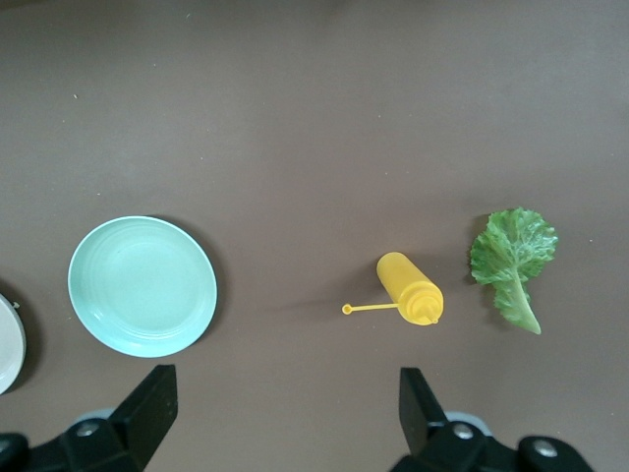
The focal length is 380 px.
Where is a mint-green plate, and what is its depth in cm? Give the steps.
Location: (141, 277)
Edge pixels: (75, 252), (209, 320)
Size in the image = √((209 - 75)² + (320 - 252)²) = 150 px
True size ≈ 19.8 cm
Distance = focal length × true size / size in the image = 380 × 19.8 / 150 = 50.2 cm
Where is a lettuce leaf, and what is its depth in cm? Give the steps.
Location: (512, 251)
Edge pixels: (501, 312), (521, 207)
Size in the image = √((521 - 501)² + (312 - 207)²) = 107 px
True size ≈ 14.6 cm
Distance = focal length × true size / size in the image = 380 × 14.6 / 107 = 51.9 cm
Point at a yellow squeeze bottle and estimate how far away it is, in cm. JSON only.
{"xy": [418, 299], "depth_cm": 38.5}
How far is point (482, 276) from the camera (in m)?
0.523
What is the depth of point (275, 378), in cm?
56.3
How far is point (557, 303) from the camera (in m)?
0.547
